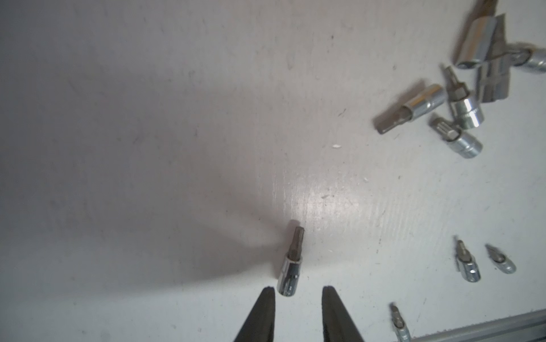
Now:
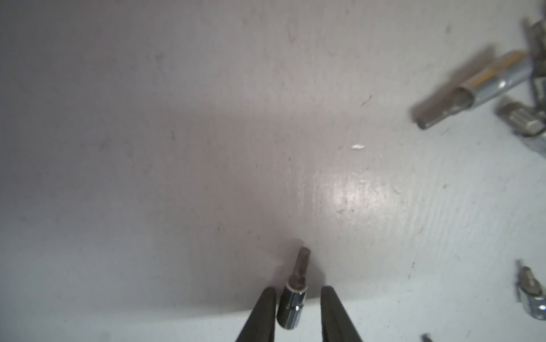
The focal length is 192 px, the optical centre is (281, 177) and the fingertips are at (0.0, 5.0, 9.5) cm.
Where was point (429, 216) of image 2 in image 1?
[389, 201]
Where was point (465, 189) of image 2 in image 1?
[413, 180]
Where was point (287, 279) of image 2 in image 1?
[285, 253]
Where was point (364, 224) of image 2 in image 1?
[342, 207]
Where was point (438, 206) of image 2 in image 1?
[395, 193]
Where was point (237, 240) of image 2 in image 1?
[242, 221]
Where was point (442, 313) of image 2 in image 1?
[404, 283]
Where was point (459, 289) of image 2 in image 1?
[415, 261]
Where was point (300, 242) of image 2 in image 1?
[295, 222]
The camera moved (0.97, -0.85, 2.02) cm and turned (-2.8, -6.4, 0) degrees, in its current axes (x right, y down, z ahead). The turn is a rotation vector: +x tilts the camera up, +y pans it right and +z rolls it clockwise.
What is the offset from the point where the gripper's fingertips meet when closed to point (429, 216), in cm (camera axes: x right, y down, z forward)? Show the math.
Match in image 1: (389, 201)
Lens distortion: small
Corrected for the turn = (389, 201) rotated by (2.8, 6.4, 0) degrees = (419, 193)
Parallax in y = 193 − 216 = -23 px
Pixels from centre = 193 − 177 = 16 px
Depth = (focal length × move down − pixels from centre × move ahead) / parallax = (192 × (-0.85) − 16 × 2.02) / (-23) = (-163.2 − 32.32) / (-23) = -195.52 / (-23) = 8.5 cm
Right of the camera = (x − centre x) × depth / focal length = (429 − 281) × 8.5 / 192 = 6.6 cm
Down from the camera = (y − centre y) × depth / focal length = (216 − 177) × 8.5 / 192 = 1.7 cm
From the fingertips = (right, down, depth) − fingertips = (6.6, 1.7, 8.5) − (0.0, 5.0, 9.5) = (6.6, -3.3, -1.0) cm
Would closing now pinch that exact spot? no
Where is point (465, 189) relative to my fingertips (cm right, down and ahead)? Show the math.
Match in image 1: (413, 180)
Lens distortion: small
Corrected for the turn = (413, 180) rotated by (2.8, 6.4, 0) degrees = (447, 170)
Parallax in y = 170 − 189 = -19 px
Pixels from centre = 170 − 177 = -7 px
Depth = (focal length × move down − pixels from centre × move ahead) / parallax = (192 × (-0.85) − (-7) × 2.02) / (-19) = (-163.2 − (-14.14)) / (-19) = -149.06 / (-19) = 7.8 cm
Right of the camera = (x − centre x) × depth / focal length = (465 − 281) × 7.8 / 192 = 7.5 cm
Down from the camera = (y − centre y) × depth / focal length = (189 − 177) × 7.8 / 192 = 0.5 cm
From the fingertips = (right, down, depth) − fingertips = (7.5, 0.5, 7.8) − (0.0, 5.0, 9.5) = (7.5, -4.5, -1.7) cm
Would closing now pinch that exact spot? no
